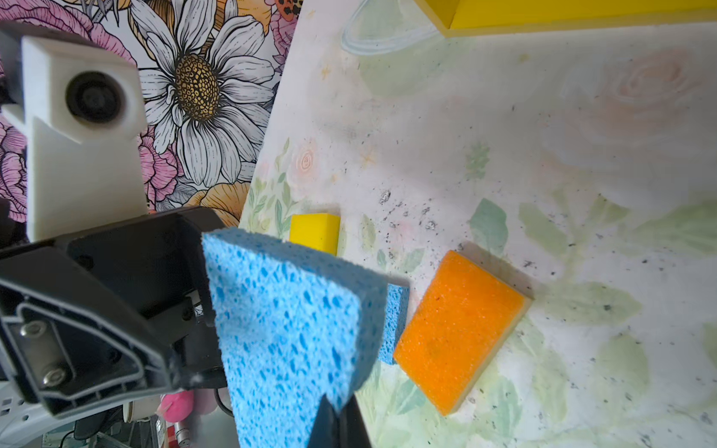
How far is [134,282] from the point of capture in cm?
13.7

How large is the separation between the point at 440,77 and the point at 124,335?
330mm

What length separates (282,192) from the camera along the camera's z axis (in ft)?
1.667

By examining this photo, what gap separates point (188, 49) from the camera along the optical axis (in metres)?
0.504

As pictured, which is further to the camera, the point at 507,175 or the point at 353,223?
the point at 353,223

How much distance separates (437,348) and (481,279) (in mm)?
70

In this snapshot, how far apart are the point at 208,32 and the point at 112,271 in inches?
21.10

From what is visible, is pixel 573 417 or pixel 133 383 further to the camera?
pixel 573 417

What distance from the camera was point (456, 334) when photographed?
0.245 metres

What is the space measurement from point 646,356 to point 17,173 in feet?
2.504

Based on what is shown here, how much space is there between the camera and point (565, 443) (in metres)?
0.200

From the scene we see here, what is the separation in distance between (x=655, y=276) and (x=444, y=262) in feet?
0.419

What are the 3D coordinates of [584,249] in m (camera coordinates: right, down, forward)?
(0.157, 0.017, 0.212)

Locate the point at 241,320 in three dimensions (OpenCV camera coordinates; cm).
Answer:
(-4.1, 3.2, 9.6)

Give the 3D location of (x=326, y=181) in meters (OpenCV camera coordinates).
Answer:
(-0.049, -0.057, 0.425)

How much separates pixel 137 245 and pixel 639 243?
294 millimetres

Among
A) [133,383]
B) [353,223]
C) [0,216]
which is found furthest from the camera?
[353,223]

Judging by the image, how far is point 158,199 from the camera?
21.88 inches

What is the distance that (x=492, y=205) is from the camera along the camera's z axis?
0.260 m

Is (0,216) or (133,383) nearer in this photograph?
(133,383)

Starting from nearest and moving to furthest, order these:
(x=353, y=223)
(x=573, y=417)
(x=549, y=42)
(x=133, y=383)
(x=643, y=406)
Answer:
(x=133, y=383) → (x=643, y=406) → (x=573, y=417) → (x=549, y=42) → (x=353, y=223)

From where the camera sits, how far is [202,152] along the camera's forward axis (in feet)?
1.891

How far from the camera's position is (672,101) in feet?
0.645
